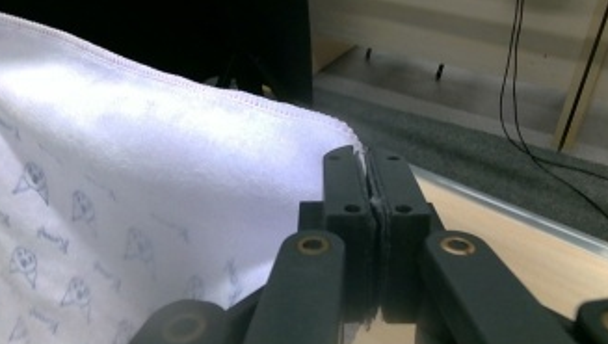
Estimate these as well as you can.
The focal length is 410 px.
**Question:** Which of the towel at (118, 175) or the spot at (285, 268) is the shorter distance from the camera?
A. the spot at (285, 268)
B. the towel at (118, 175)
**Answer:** A.

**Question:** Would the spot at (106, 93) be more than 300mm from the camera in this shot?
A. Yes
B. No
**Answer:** B.

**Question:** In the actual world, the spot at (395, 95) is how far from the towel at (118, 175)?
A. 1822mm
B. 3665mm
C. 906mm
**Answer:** A.

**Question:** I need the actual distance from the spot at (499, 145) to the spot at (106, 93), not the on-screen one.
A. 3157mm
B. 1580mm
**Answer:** B.

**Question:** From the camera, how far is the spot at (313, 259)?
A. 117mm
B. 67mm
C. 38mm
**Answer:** B.

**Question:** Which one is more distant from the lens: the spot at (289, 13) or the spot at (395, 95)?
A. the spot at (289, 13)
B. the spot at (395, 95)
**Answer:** B.

